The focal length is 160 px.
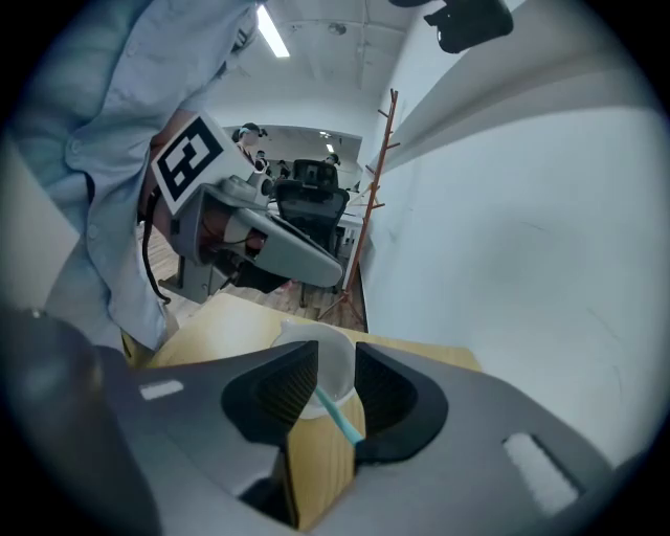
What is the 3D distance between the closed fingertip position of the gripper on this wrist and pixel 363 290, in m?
1.578

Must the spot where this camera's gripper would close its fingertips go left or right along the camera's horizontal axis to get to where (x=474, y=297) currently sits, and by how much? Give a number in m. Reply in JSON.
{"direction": "right", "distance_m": 0.365}

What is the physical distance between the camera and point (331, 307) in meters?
1.395

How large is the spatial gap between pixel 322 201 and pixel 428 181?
2.149 feet

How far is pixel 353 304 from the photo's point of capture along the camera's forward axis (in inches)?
62.93

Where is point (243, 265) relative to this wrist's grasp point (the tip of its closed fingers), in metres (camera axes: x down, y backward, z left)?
(-0.053, -0.048, 0.092)

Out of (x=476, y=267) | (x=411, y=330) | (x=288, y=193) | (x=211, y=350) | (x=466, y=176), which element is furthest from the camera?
(x=288, y=193)

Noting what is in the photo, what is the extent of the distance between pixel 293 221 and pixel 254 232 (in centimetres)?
113.2

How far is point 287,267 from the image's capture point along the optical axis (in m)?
0.126

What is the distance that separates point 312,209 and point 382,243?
64.1 centimetres

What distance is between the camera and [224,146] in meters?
0.083

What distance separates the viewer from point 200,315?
23.4 centimetres

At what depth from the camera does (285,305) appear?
1410mm

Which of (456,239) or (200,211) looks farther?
(456,239)

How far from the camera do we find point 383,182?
1.685 meters

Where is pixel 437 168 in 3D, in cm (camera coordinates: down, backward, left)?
(-45.2, -59.4, -46.8)

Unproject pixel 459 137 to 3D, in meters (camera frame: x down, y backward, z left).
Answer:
(-0.501, -0.423, -0.481)

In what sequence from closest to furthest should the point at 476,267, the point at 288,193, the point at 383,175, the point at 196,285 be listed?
the point at 196,285
the point at 476,267
the point at 288,193
the point at 383,175

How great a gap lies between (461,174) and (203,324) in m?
0.830

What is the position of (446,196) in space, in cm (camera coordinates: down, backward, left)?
(-26.9, -51.6, -42.9)

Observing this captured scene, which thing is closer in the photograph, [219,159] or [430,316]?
[219,159]

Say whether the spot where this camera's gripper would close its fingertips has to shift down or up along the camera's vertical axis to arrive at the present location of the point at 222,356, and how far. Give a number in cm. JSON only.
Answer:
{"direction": "down", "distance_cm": 8.8}

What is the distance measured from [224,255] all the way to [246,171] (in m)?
0.085

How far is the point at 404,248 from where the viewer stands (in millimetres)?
850

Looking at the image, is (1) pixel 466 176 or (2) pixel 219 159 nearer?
(2) pixel 219 159

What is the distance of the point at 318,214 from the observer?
3.603 ft

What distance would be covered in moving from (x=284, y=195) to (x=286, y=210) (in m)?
0.127
